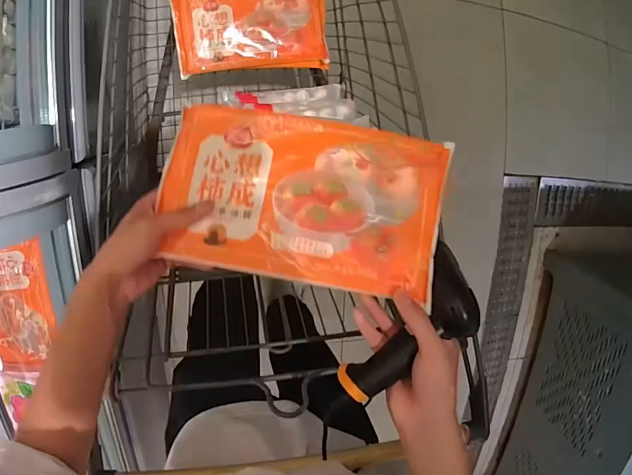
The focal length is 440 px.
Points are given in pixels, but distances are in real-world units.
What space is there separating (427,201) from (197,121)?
0.772 feet

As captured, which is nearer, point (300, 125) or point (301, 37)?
point (300, 125)

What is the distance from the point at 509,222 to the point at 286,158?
1398 millimetres

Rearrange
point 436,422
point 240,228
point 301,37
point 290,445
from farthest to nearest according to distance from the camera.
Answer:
point 301,37 → point 290,445 → point 240,228 → point 436,422

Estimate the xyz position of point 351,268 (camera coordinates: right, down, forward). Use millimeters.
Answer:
(32, 27, 386)

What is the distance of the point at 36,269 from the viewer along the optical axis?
632 mm

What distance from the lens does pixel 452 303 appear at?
372 millimetres

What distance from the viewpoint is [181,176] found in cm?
40.2

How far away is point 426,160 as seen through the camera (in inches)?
16.32

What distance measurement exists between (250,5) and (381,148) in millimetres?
484

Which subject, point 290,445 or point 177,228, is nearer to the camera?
point 177,228

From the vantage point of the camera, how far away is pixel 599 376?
4.299 ft

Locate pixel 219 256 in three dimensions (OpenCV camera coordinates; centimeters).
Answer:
(-8.8, 1.7, 39.2)

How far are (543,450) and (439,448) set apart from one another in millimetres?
1691

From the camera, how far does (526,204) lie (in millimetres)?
1587

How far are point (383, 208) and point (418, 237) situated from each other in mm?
41

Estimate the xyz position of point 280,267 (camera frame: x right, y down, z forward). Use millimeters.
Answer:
(-31, 26, 383)

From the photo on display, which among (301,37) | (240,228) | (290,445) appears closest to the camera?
(240,228)

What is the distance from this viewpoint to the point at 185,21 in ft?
2.293

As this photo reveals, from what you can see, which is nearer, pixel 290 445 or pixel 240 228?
pixel 240 228

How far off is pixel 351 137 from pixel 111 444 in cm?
69.1

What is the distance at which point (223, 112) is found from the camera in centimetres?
42.4

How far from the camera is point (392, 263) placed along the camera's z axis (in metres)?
0.389
